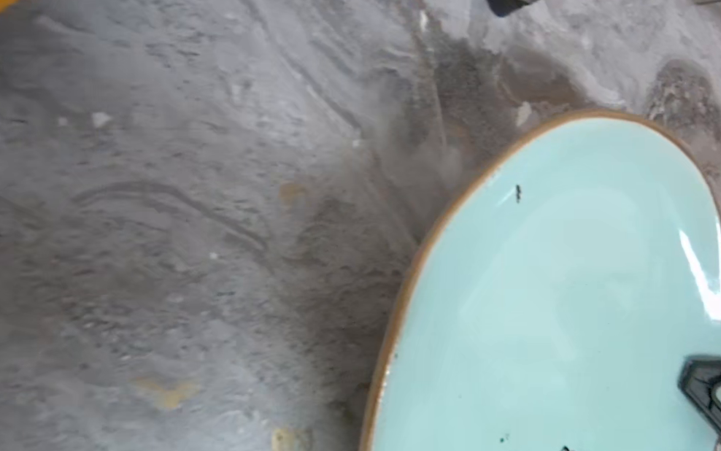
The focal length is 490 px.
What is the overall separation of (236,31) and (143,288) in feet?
0.235

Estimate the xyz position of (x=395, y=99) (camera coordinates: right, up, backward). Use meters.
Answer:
(0.014, 0.042, -0.178)

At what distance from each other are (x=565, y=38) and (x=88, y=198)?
0.681 ft

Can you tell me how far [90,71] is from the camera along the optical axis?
13.4 cm

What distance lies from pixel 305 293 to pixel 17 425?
0.073 m

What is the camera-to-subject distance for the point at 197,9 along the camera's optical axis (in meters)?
0.146

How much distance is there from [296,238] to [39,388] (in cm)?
7.0

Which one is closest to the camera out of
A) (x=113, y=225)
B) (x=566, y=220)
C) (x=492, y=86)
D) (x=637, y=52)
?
(x=113, y=225)

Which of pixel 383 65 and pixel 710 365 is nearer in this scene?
pixel 383 65

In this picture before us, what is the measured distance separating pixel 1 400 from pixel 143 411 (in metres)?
0.029

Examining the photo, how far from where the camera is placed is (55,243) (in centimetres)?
13.0

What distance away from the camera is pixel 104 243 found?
13.5cm

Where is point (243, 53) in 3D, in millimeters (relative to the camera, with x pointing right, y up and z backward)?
(-33, 47, -152)

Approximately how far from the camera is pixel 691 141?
0.973 ft

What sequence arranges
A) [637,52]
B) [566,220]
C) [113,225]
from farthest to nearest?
1. [637,52]
2. [566,220]
3. [113,225]

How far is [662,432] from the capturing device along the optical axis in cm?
21.4

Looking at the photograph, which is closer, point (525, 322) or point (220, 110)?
point (220, 110)

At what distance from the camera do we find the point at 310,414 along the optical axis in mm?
162

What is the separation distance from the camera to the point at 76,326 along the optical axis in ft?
0.434

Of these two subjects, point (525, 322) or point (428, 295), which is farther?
point (525, 322)

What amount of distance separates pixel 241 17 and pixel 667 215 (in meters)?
0.178

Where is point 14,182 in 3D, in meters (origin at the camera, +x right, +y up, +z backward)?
(-0.076, 0.009, -0.127)

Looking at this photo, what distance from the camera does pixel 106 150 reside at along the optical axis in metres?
0.135
